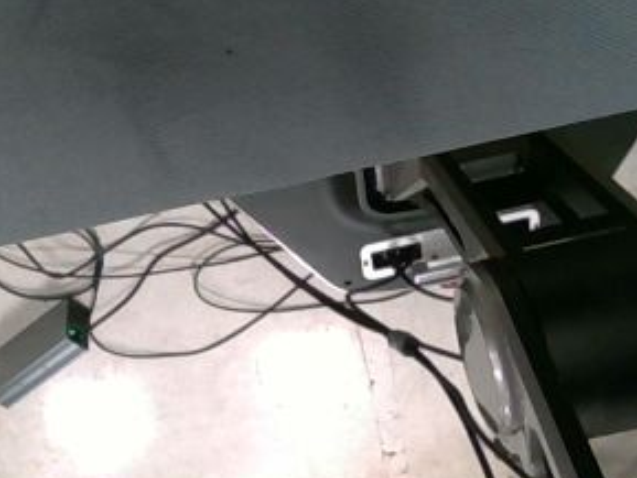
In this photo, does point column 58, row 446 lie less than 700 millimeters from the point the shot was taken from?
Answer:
No.
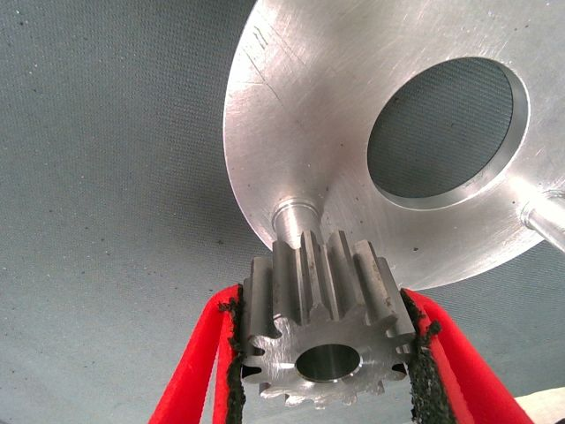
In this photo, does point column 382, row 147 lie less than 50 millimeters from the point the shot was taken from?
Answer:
No.
